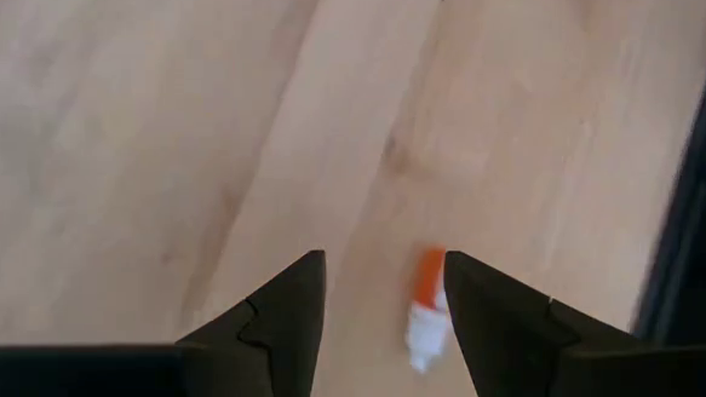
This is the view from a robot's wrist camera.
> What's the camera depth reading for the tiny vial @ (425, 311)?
It's 16.1 cm away.
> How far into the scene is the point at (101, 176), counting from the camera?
Maybe 14.0 cm.
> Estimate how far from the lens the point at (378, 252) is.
16.6 cm or so.
